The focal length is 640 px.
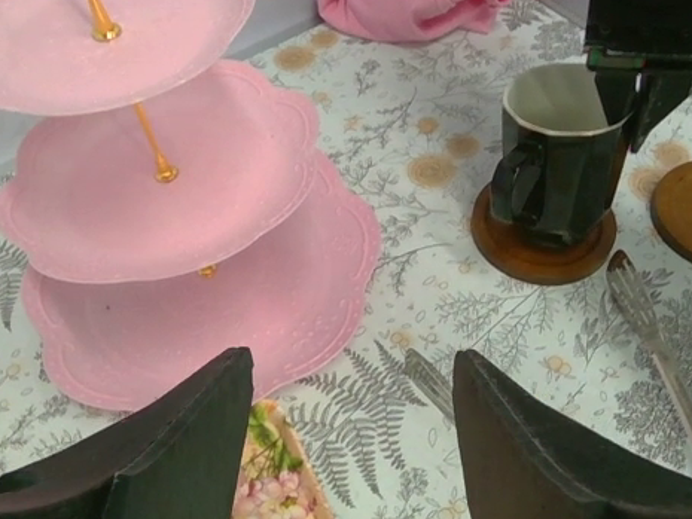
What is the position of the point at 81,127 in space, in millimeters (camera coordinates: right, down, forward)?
(-181, -90, 443)

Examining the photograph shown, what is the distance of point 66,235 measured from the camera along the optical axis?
38.1 centimetres

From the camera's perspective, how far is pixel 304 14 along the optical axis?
684mm

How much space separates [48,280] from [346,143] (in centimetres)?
26.6

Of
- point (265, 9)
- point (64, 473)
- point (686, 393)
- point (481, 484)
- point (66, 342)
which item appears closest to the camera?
point (64, 473)

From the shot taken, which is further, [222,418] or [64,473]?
[222,418]

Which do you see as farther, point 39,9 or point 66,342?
point 66,342

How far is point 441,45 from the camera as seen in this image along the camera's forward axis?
0.641 meters

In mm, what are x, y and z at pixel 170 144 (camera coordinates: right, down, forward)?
(-116, -76, 431)

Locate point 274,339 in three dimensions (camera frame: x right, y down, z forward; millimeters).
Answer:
(-50, 57, 449)

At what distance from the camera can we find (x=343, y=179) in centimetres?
54.4

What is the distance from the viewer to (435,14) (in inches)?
24.14

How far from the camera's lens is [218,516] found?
0.117 meters

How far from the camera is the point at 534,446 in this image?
86 mm

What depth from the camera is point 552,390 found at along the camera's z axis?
1.372ft

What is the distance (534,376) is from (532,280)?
0.077 metres

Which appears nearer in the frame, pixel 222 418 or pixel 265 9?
pixel 222 418

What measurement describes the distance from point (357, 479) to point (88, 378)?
0.632 feet

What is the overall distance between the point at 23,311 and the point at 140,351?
0.353 feet

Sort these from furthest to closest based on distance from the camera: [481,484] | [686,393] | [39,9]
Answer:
1. [686,393]
2. [39,9]
3. [481,484]

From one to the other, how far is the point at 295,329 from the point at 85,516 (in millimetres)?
391

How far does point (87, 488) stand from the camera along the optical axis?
70mm

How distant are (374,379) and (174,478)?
348mm
